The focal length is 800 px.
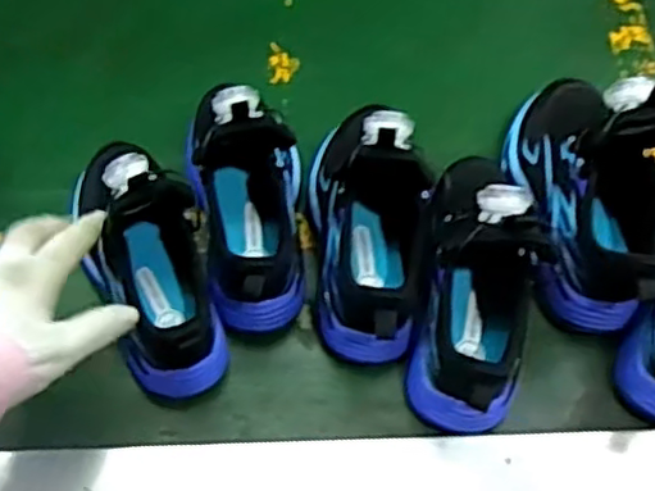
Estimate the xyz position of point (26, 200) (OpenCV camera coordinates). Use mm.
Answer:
(-235, -35, 600)

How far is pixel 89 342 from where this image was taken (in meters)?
0.455

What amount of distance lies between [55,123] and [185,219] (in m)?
0.190

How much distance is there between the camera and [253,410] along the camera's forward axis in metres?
0.555

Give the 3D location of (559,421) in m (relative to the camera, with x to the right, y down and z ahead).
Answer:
(0.155, 0.122, 0.573)

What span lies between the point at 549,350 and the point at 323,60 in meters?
0.306

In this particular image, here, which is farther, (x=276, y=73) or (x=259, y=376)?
(x=276, y=73)

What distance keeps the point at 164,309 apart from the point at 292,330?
0.098 metres

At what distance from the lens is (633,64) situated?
73.1 centimetres

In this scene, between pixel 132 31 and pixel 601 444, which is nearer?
pixel 601 444

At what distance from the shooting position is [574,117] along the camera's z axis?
0.630m

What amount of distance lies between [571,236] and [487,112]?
0.521 feet

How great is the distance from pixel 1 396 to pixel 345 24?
1.542 ft

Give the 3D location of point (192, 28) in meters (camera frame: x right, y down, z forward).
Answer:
(-0.122, -0.189, 0.712)

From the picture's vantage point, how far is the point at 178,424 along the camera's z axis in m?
0.536

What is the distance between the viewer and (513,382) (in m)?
0.543

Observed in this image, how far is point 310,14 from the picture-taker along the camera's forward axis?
736 mm

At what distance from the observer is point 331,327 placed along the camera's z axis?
560mm

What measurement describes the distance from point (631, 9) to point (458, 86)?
0.174 meters

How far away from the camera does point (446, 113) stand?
2.271 feet
